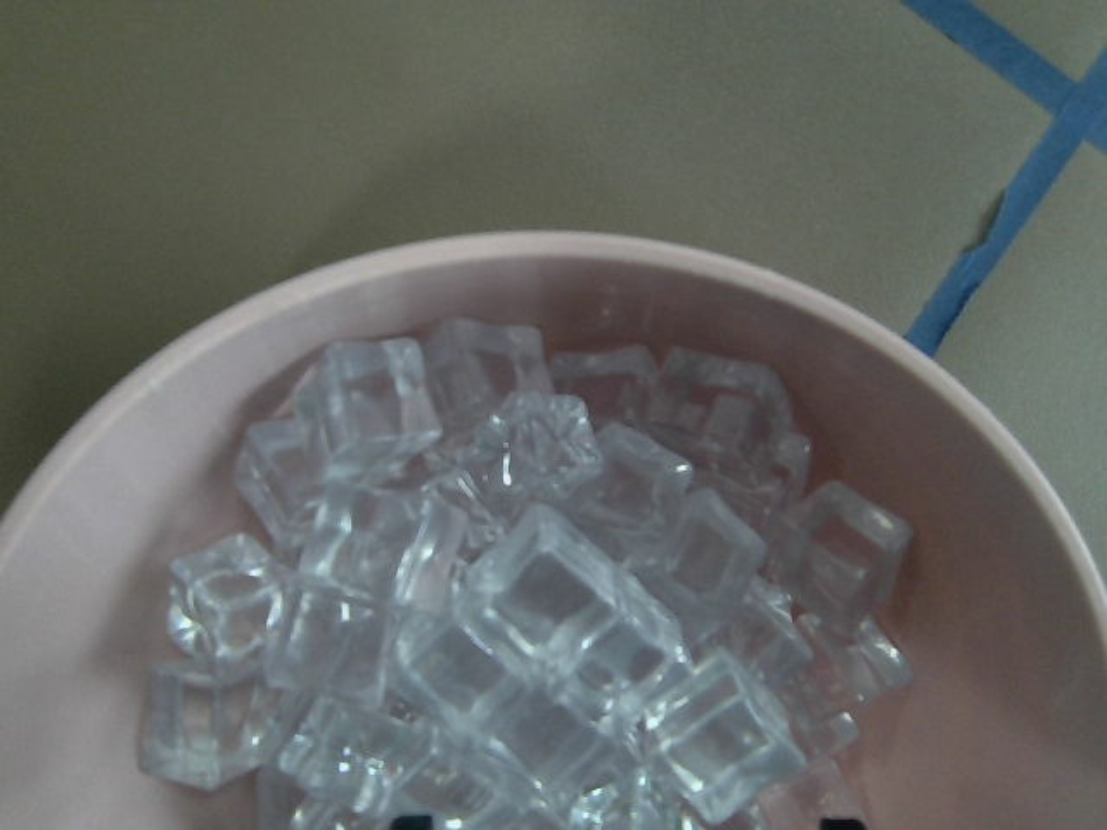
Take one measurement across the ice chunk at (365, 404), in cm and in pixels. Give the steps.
True size ≈ 2.5 cm
Endpoints: (303, 421), (426, 389)
Apparent size = √((426 - 303)² + (421 - 389)²) = 127 px
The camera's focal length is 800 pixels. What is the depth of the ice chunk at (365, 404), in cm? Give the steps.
Distance from the camera = focal length × true size / apparent size = 800 × 2.5 / 127 = 15.7 cm
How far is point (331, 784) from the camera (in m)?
0.17
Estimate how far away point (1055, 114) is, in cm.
21.1
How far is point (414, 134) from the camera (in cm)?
20.5
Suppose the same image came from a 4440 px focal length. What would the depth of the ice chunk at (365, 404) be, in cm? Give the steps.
Distance from the camera = focal length × true size / apparent size = 4440 × 2.5 / 127 = 87.4 cm
